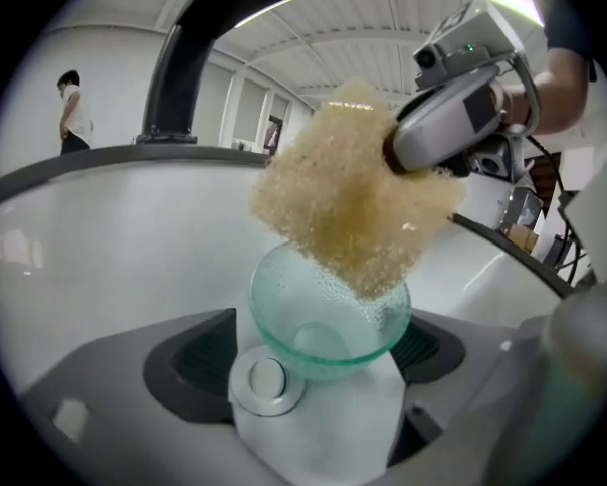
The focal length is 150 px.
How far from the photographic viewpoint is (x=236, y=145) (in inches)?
120.31

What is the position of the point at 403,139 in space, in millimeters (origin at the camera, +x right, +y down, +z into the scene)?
(56, -58, 65)

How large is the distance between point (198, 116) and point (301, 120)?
3.146 meters

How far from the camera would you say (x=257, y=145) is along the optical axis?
136.36 inches

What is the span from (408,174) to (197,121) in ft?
11.939

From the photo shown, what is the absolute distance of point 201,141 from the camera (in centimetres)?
234.5

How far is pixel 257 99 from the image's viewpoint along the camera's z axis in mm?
2738

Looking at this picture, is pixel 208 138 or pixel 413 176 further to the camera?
pixel 208 138

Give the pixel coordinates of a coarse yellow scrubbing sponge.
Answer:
(350,198)

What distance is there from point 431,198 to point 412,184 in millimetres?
16

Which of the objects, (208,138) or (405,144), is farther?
(208,138)

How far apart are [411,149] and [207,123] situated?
3.720 meters

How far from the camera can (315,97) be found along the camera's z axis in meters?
3.144

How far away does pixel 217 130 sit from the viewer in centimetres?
248.6

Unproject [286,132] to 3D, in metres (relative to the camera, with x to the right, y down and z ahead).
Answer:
(-0.531, -3.277, 3.884)

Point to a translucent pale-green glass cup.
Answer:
[326,330]

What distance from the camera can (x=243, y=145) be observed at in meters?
3.208

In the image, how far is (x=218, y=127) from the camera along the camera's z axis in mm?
2466
